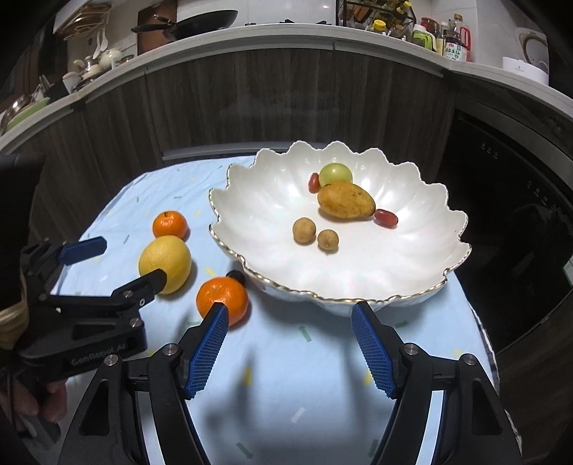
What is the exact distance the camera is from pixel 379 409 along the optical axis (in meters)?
0.13

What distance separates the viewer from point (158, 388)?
5.2 cm

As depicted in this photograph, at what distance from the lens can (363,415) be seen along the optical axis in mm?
126

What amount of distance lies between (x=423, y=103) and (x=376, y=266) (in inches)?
25.23

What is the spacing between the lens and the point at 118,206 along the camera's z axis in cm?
31.7

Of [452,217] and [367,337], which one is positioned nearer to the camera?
[367,337]

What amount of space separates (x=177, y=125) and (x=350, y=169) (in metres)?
0.61

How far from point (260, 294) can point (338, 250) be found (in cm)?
9.9

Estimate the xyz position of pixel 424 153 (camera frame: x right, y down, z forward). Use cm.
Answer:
(47.8, -32.8, 62.3)

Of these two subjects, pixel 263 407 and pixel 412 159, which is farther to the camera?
pixel 412 159

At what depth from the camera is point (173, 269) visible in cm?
18.7

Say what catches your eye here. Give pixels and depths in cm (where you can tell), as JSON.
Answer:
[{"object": "wok", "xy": [201, 21]}, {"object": "mango", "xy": [345, 200], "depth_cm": 25.8}, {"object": "bowl", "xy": [250, 214], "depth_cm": 26.3}, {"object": "green fruit", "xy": [335, 174], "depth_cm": 28.8}, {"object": "light counter", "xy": [286, 34]}]

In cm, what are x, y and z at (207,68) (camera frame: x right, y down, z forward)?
(-24.2, -52.6, 45.9)

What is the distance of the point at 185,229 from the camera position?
0.851 ft

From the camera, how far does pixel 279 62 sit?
45.8 centimetres

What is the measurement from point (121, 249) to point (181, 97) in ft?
1.84

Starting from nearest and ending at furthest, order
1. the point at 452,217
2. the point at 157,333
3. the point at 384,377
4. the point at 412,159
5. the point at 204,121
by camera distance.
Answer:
the point at 384,377 < the point at 157,333 < the point at 452,217 < the point at 204,121 < the point at 412,159

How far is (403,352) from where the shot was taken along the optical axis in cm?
7.1
